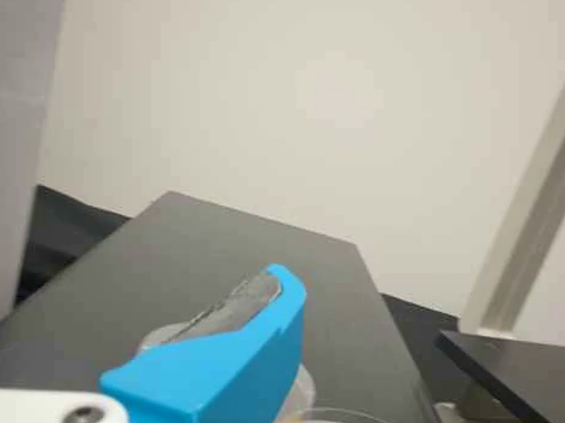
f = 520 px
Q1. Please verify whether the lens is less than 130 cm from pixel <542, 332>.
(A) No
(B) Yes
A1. (B) Yes

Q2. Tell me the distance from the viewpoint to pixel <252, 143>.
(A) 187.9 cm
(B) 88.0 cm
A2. (B) 88.0 cm

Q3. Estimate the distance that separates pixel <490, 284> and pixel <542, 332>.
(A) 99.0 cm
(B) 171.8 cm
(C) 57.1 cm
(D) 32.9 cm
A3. (C) 57.1 cm

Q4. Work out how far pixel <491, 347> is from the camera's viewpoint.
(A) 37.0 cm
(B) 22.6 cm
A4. (A) 37.0 cm

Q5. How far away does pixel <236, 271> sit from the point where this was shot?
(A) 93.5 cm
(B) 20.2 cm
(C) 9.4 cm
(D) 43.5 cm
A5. (D) 43.5 cm

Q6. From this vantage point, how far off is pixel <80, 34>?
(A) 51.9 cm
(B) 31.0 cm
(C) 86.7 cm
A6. (C) 86.7 cm

